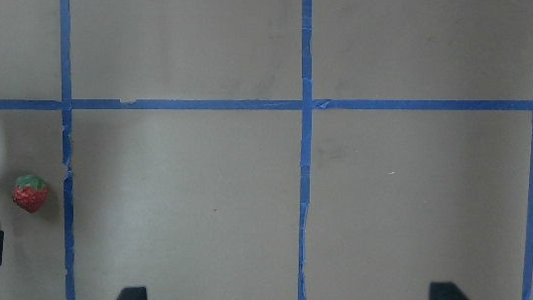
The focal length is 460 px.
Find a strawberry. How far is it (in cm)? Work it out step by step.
Location: (29, 192)
Edge pixels: (21, 207), (37, 176)
Apparent span = √((37 - 21)² + (207 - 176)²) = 35 px
Real span ≈ 3.2 cm
Distance from the camera = focal length × real span / apparent span = 460 × 3.2 / 35 = 42.1 cm
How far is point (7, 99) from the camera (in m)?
0.463
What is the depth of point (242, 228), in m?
0.475
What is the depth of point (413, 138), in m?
0.468
